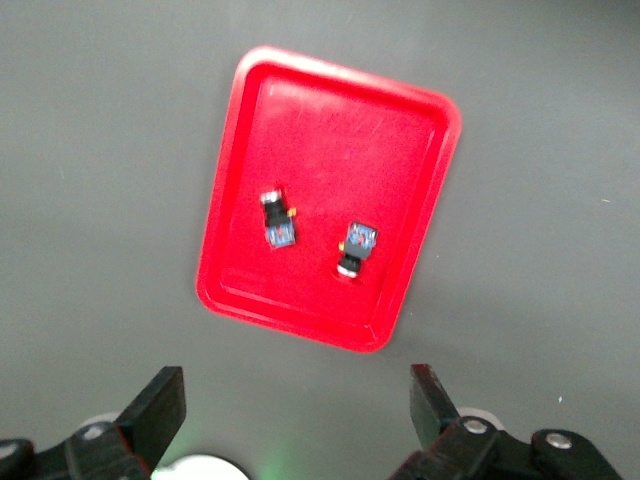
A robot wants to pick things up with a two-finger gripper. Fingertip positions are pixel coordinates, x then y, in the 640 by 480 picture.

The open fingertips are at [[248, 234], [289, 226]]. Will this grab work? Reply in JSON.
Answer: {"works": false, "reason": "finger_hits_object"}

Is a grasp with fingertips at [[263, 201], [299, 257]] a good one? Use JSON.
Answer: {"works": false, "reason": "finger_hits_object"}

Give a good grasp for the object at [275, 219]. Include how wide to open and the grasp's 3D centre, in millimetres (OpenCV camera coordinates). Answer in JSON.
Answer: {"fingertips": [[258, 222], [300, 215]], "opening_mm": 56, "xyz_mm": [-56, -33, 500]}

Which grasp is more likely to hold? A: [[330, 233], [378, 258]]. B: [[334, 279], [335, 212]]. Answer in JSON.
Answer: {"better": "A", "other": "slips"}

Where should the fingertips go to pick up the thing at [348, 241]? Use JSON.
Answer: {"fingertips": [[334, 237], [374, 256]]}

